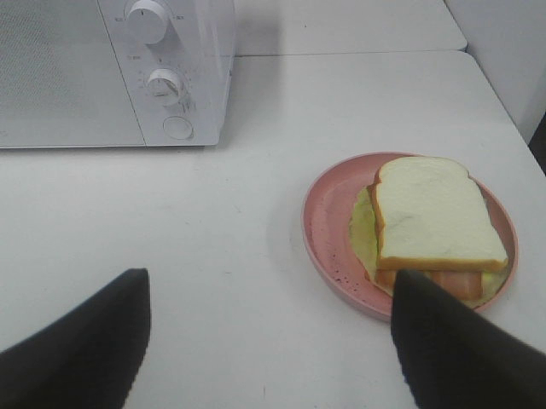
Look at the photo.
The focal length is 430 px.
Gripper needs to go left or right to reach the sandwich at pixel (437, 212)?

Right.

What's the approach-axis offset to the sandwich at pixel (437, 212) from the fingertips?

26.6 cm.

